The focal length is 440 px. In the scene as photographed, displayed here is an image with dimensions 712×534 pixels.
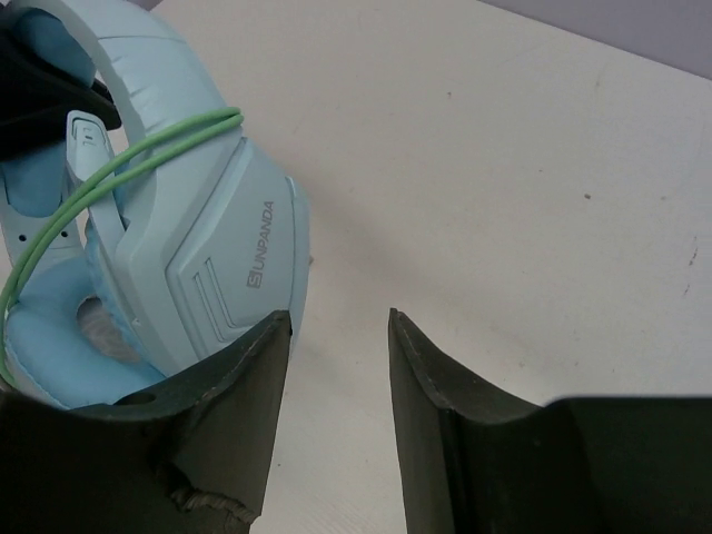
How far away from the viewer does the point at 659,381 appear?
14.70 inches

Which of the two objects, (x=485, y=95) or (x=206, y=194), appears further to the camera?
(x=485, y=95)

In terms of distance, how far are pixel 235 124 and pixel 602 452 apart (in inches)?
6.97

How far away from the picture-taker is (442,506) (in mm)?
69

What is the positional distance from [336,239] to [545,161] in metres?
0.248

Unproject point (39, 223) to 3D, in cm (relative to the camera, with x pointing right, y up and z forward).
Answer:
(-19.2, 3.1, 26.1)

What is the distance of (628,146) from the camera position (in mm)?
476

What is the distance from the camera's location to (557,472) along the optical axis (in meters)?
0.035

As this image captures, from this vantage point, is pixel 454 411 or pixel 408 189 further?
pixel 408 189

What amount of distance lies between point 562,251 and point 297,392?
0.295 m

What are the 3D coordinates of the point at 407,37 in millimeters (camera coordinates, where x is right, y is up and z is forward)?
(71, 326, 596)

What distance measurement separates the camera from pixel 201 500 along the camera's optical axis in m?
0.071

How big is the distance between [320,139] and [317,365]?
0.922 feet

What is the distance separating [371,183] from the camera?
50.2 centimetres

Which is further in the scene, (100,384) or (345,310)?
(345,310)

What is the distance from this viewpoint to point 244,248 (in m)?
0.181

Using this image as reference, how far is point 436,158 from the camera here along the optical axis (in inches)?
19.82

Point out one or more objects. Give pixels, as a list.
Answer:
- thin pale green cable (111, 179)
